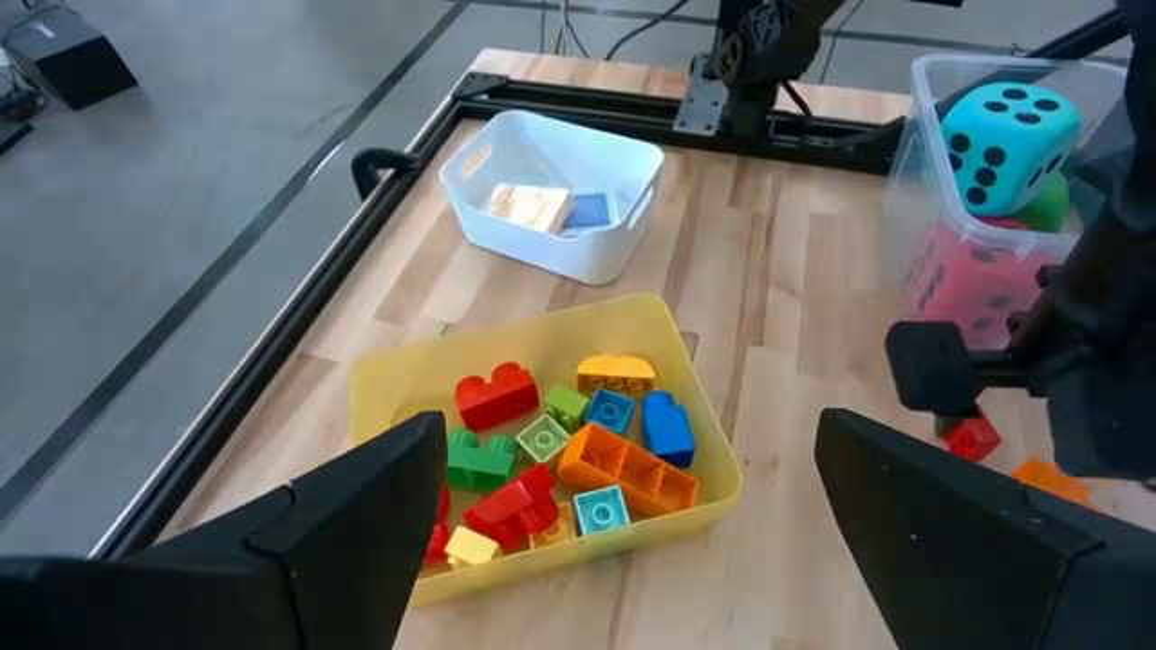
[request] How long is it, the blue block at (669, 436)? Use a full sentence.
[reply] Measured end to end, the blue block at (669, 436) is approximately 6cm.
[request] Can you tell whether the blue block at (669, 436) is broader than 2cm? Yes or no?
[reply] yes
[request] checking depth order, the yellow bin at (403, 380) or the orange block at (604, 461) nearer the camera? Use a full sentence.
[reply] Looking at the yellow bin at (403, 380) and the orange block at (604, 461), the camera sits closer to the orange block.
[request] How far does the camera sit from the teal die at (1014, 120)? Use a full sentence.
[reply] Measured from the camera, the teal die at (1014, 120) is 46cm away.
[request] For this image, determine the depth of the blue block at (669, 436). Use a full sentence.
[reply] In camera coordinates, the blue block at (669, 436) has a depth of 44cm.
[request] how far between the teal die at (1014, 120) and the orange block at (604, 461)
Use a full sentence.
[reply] Measured in 3D, the distance from the teal die at (1014, 120) to the orange block at (604, 461) is 42cm.
